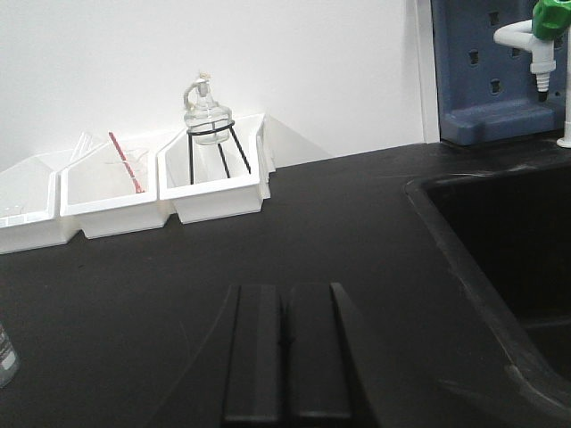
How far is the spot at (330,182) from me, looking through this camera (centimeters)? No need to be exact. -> 73 centimeters
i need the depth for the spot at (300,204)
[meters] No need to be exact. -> 0.67 meters
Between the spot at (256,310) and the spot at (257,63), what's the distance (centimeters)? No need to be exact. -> 74 centimeters
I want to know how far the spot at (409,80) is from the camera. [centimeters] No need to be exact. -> 79 centimeters
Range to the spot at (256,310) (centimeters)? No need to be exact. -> 10 centimeters
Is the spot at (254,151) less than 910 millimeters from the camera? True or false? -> true
